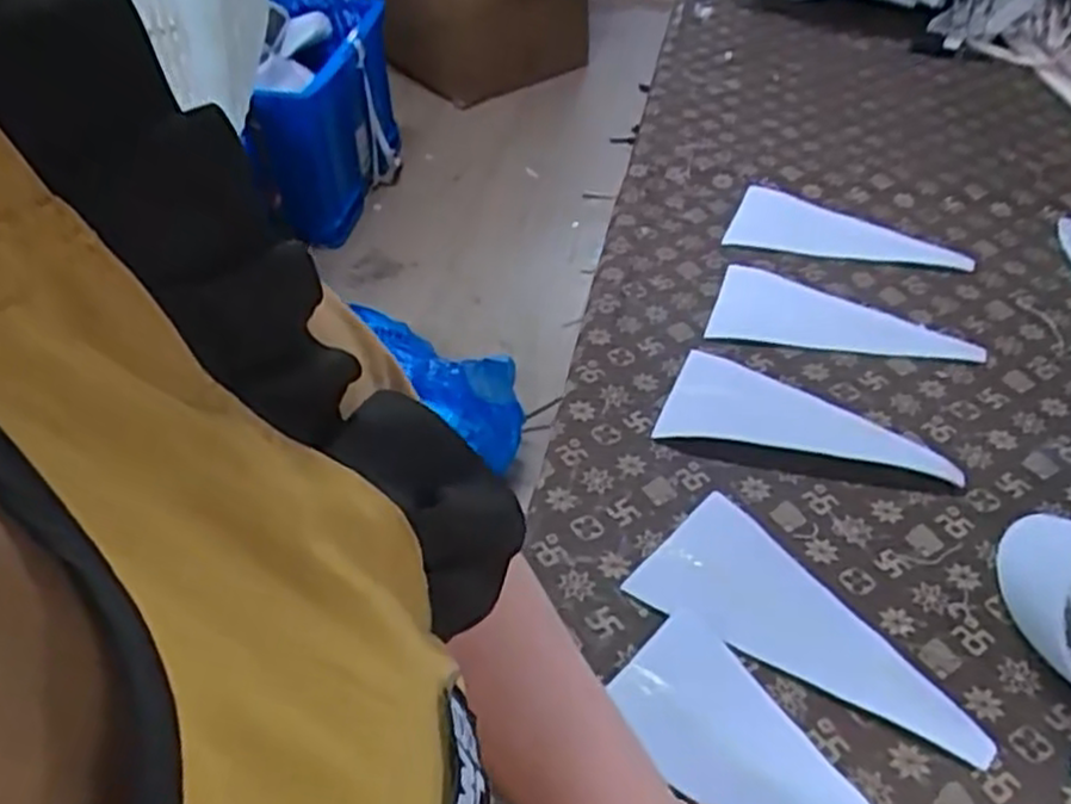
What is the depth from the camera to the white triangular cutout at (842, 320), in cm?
77.5
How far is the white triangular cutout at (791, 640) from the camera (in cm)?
56.6
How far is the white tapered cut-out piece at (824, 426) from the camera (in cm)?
68.2
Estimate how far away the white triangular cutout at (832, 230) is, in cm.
86.2
